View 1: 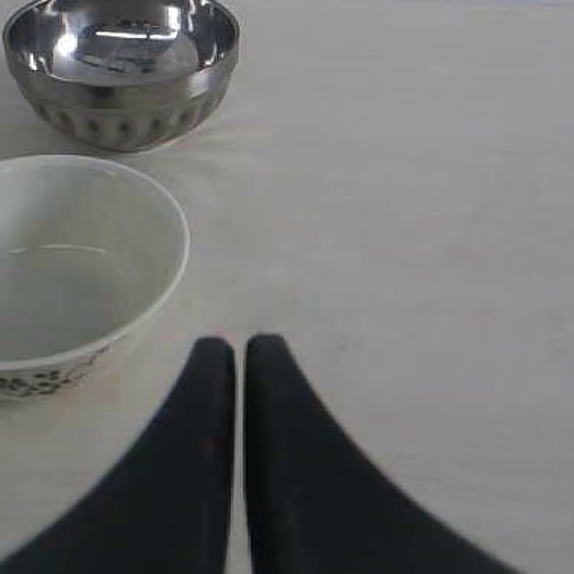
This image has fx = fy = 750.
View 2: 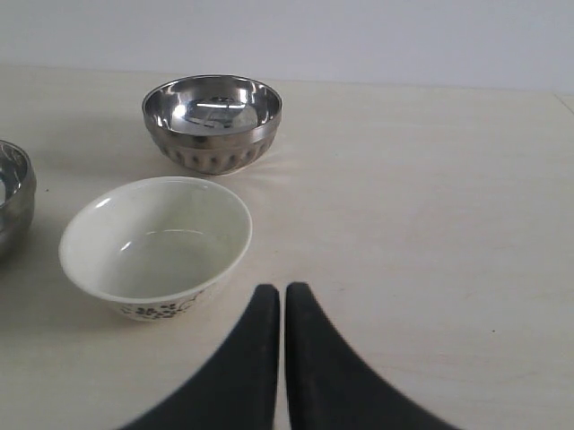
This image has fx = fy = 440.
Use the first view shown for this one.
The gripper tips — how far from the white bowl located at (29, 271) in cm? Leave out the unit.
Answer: 26.7
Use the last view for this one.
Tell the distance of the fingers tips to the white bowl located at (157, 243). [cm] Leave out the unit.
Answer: 26.9
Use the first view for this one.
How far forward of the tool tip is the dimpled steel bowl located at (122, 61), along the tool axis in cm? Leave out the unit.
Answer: 37.6
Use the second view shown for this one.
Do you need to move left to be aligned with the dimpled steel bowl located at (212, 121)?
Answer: yes
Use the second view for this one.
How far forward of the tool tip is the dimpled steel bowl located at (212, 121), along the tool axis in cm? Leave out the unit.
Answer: 37.5
